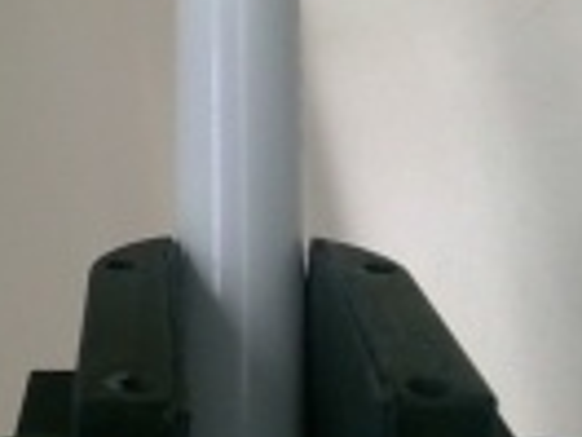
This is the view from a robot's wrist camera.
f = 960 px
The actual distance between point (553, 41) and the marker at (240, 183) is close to 0.16 m.
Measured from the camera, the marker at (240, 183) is 0.10 m away.
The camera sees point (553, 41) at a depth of 0.25 m.
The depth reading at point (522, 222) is 0.24 m.
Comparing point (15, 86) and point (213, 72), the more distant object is point (15, 86).
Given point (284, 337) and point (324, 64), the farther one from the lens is point (324, 64).
